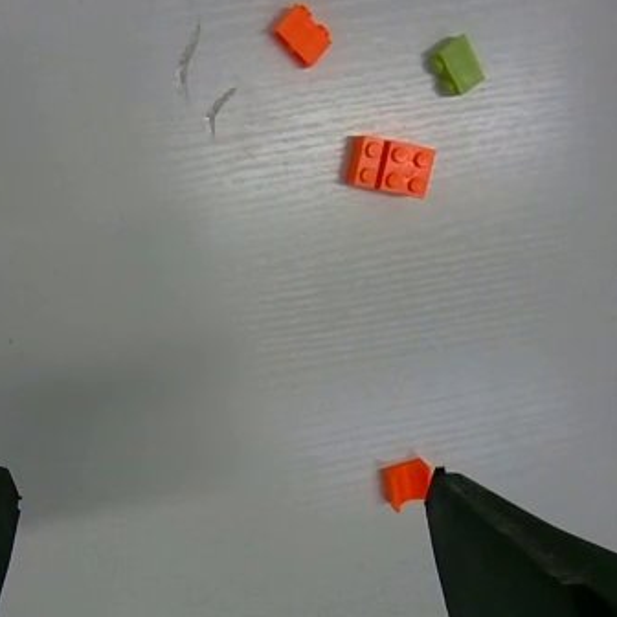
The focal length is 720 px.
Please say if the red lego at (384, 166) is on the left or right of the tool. right
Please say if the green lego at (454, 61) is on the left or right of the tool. right
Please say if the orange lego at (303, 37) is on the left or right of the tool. right
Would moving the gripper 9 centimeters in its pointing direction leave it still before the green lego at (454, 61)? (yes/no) yes
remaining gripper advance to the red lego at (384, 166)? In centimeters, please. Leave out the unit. 12.5
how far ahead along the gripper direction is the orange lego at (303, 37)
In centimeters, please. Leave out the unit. 14.2
